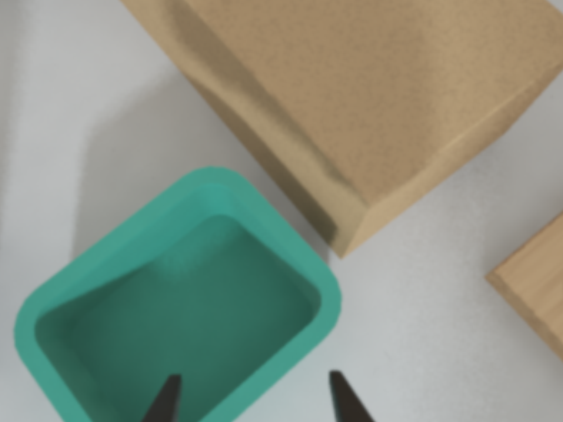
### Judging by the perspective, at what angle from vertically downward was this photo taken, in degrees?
21

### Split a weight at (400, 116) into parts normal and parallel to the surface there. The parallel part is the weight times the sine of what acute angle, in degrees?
0

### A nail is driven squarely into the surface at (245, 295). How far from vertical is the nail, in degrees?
0

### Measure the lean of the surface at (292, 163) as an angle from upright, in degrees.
0

